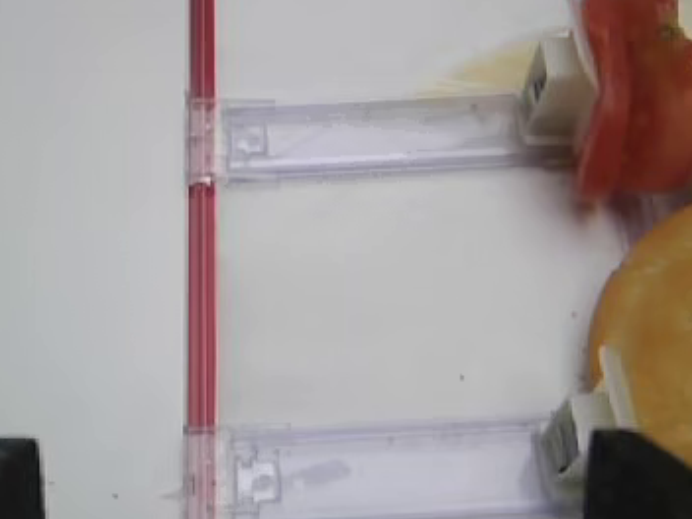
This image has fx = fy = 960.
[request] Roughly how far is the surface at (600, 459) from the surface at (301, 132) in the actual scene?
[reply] 29.3 centimetres.
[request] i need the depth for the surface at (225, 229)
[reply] 37.0 centimetres.
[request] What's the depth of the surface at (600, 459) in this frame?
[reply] 11.2 centimetres.
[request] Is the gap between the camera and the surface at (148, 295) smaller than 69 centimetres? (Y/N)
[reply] Y.
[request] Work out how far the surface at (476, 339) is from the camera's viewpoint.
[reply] 35.0 centimetres.
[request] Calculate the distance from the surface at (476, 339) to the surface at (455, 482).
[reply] 5.4 centimetres.
